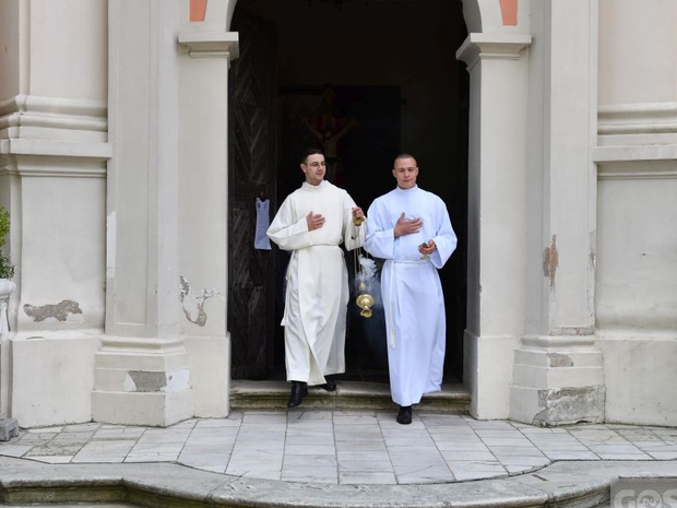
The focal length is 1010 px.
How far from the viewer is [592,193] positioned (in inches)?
294

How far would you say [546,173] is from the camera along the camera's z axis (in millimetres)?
7474

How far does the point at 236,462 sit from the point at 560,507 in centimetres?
193

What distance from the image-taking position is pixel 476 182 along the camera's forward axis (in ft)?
25.7

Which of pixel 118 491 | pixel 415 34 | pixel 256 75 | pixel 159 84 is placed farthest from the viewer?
pixel 415 34

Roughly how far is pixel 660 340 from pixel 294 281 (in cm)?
275

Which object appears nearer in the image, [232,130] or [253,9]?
[232,130]

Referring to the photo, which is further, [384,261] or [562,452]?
[384,261]

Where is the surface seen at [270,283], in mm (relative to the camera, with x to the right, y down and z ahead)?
(-651, 281, 9642)

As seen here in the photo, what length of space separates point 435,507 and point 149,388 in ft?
9.26

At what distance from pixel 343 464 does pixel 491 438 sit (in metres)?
1.31

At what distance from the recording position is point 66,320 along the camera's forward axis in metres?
7.45

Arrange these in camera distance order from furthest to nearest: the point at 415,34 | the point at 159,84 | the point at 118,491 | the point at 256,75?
the point at 415,34 > the point at 256,75 > the point at 159,84 > the point at 118,491

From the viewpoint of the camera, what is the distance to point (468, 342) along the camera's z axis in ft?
26.2

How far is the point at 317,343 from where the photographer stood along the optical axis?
7686 mm

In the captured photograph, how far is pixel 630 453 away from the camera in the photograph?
6.45 meters

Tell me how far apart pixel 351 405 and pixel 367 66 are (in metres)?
5.37

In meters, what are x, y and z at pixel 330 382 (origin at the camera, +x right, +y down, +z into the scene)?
(-0.07, 1.03, 8.05)

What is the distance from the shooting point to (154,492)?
18.2 ft

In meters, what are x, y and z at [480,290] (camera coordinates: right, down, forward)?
(1.08, 0.27, 7.68)

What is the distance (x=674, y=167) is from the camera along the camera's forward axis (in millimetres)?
7396

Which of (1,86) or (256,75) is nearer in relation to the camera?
(1,86)

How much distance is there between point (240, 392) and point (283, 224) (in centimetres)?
135
